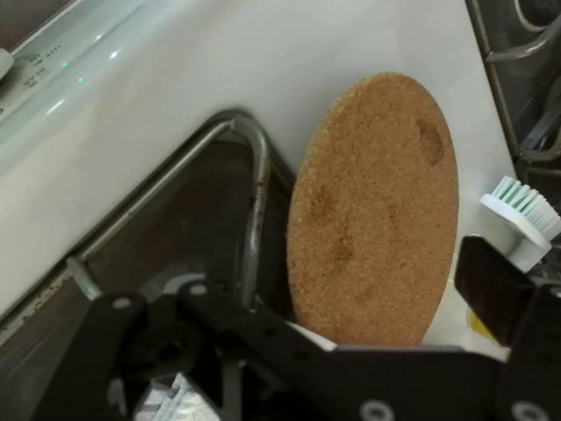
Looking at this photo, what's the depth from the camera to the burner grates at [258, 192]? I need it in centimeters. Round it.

Around 20 cm

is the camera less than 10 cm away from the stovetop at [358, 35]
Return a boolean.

False

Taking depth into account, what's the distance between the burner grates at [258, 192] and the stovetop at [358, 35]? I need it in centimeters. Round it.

Around 12 cm

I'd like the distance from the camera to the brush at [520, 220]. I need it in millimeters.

Around 341 mm

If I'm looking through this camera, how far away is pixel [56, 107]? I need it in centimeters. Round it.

Around 17 cm

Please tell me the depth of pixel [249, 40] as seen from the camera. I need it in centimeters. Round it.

Around 21 cm

